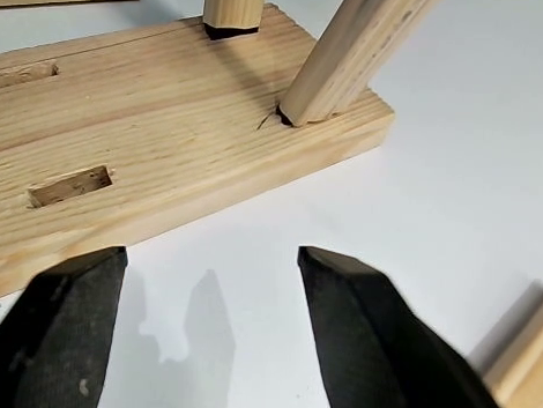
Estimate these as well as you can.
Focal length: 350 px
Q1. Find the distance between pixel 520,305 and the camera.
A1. 18.6 centimeters

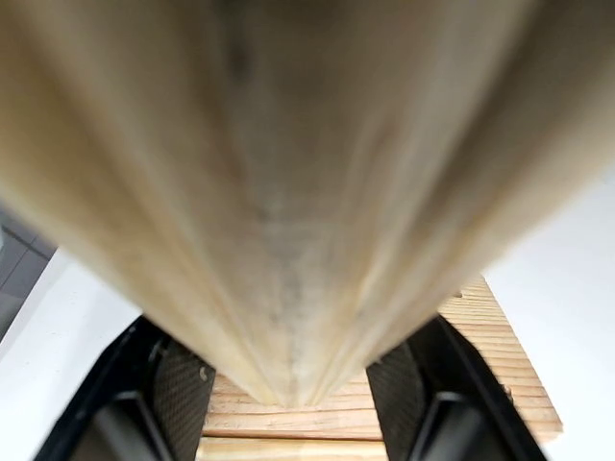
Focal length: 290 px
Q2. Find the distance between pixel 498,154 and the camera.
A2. 6.8 centimeters

